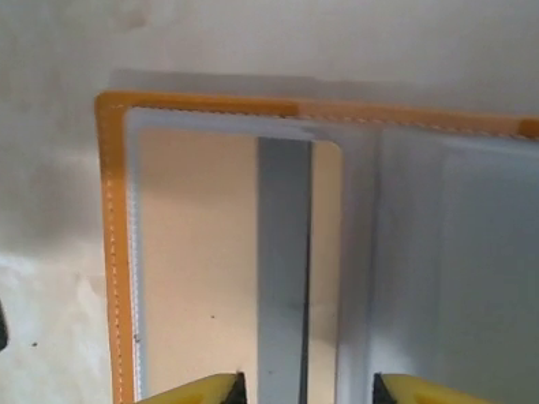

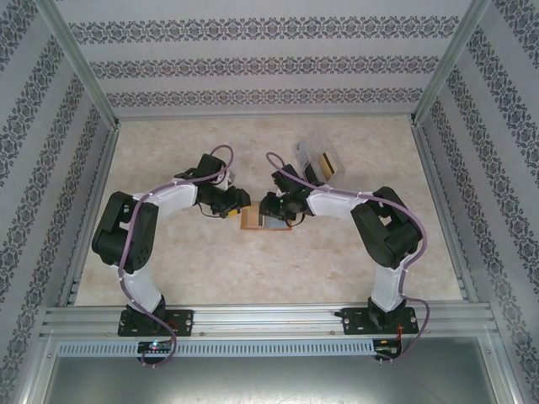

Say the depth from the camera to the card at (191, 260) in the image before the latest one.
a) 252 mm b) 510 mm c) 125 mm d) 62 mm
c
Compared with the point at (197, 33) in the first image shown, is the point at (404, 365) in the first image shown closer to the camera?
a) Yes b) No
a
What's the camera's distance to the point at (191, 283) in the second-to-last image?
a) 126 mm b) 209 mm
a
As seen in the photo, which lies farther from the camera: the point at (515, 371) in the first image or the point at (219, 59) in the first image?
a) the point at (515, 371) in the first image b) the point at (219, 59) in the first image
b
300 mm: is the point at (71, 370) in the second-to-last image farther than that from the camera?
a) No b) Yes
a
